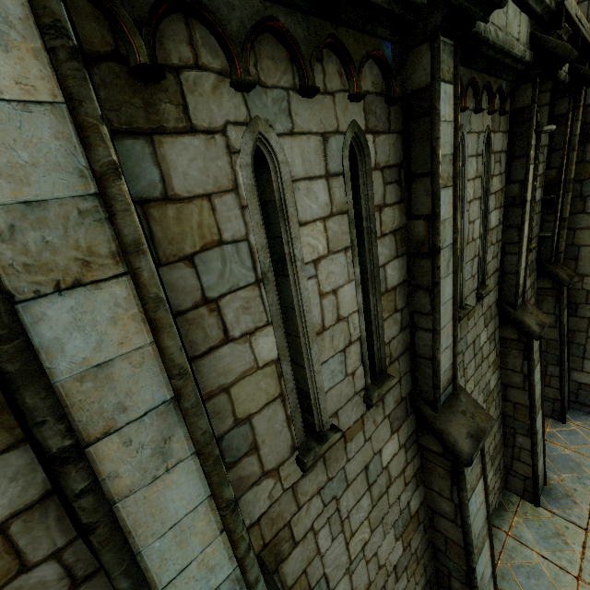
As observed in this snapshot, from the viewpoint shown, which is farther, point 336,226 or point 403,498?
point 403,498

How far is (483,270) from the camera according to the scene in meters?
5.08

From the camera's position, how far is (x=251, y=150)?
1.80 metres

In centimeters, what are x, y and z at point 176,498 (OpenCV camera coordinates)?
(-59, 101, 147)

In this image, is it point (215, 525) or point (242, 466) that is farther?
point (242, 466)

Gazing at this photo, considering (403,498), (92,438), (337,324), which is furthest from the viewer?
(403,498)

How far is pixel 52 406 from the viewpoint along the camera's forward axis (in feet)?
3.48

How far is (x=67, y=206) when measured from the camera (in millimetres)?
1039

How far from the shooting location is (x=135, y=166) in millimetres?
1406

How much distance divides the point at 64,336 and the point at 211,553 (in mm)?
1474

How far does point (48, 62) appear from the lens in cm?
96

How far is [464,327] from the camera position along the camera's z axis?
4.78 meters

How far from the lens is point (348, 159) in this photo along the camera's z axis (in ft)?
7.81

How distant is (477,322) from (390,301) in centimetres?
300

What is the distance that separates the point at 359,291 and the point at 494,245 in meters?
3.98

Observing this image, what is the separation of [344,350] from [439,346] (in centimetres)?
137

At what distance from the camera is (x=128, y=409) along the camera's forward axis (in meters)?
1.26

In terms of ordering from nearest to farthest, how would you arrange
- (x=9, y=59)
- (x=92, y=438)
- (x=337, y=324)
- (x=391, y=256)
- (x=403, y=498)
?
1. (x=9, y=59)
2. (x=92, y=438)
3. (x=337, y=324)
4. (x=391, y=256)
5. (x=403, y=498)

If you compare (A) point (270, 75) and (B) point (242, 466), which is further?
(B) point (242, 466)

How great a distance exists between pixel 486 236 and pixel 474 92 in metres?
2.14

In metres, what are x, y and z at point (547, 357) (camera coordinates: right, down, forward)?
(7.12, 1.76, 8.34)

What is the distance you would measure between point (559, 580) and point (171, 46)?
9438mm

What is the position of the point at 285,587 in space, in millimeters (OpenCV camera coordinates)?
(-83, 2508, 2527)
